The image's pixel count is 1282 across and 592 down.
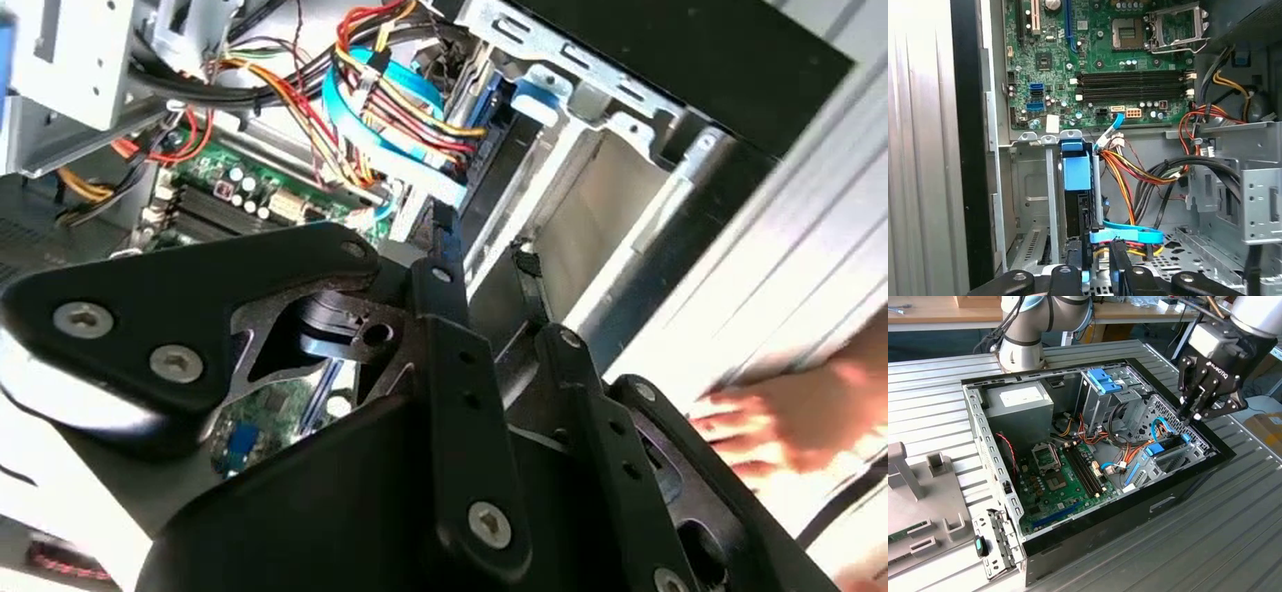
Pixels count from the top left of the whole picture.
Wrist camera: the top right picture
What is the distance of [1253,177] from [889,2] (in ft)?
1.56

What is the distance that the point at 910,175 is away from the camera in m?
0.36

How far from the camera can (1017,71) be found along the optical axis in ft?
1.15

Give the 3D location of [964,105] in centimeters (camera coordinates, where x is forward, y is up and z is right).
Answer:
(19.2, 3.0, -8.6)

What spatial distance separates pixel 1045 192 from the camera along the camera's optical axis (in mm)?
370

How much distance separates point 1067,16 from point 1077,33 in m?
0.02

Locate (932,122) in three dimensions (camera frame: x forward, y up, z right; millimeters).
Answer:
(362, 34, -209)

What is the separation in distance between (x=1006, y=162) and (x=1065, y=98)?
0.11 metres

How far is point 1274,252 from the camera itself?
232mm

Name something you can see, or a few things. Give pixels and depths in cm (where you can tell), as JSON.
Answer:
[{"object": "dark slab", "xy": [1076, 212], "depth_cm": 22.0}, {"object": "flat light-blue data cable", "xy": [1128, 231]}]

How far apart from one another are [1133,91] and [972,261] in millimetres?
268

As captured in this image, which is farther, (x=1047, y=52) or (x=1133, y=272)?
(x=1047, y=52)

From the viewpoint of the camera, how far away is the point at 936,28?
1.181ft

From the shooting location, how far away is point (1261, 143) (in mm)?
246

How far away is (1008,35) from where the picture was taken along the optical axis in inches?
13.79

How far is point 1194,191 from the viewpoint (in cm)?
32.2

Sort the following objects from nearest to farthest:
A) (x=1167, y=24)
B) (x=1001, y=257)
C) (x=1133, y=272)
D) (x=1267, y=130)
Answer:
(x=1133, y=272) → (x=1001, y=257) → (x=1267, y=130) → (x=1167, y=24)

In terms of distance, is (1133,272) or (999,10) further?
(999,10)
